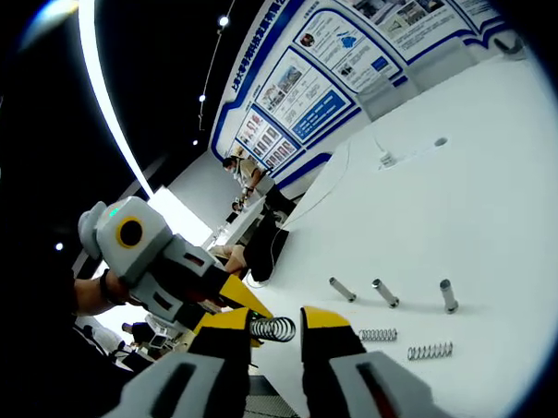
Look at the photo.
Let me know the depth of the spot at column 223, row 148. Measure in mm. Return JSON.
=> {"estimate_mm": 4324}
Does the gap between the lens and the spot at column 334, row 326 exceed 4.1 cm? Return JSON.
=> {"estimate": true}
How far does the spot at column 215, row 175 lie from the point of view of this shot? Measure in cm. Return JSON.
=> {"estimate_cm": 474}
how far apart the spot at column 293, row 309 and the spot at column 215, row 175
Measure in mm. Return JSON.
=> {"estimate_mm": 4793}
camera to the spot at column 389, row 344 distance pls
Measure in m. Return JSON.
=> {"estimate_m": 0.16}
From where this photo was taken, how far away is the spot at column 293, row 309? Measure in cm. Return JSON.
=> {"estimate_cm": 37}
